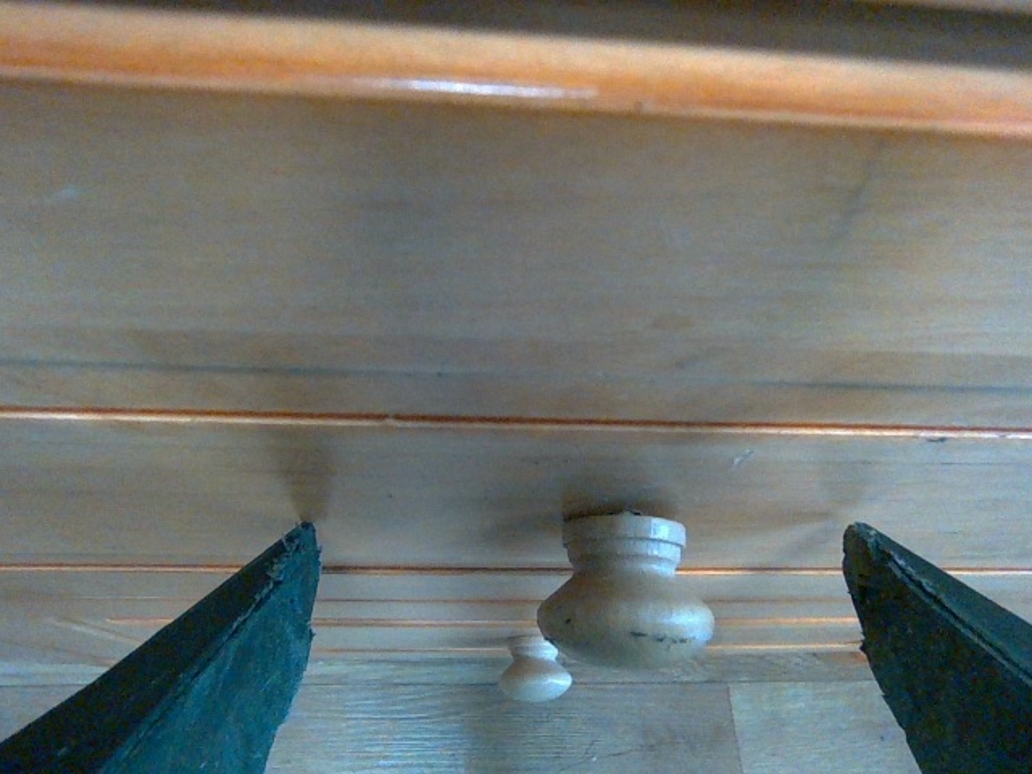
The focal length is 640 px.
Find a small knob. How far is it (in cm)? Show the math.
Position in the image: (536, 678)
Edge pixels: (513, 663), (571, 677)
Size in the image = sqrt((571 - 513)^2 + (677 - 663)^2) = 60 px
Real size: about 2.0 cm
Depth = focal length * real size / size in the image = 640 * 2.0 / 60 = 21.3 cm
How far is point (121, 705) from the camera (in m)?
0.063
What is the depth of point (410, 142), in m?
0.042
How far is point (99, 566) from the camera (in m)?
0.122
